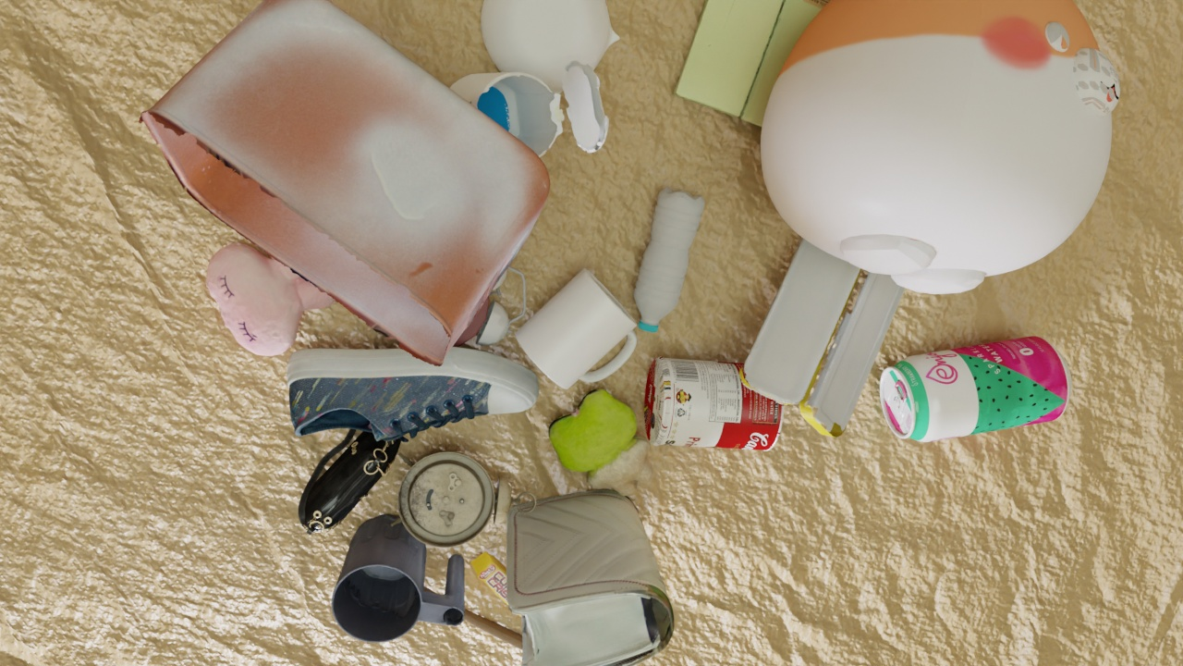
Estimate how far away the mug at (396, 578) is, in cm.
83.8
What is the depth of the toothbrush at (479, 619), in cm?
91.1
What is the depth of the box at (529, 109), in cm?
70.2
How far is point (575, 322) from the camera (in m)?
0.777
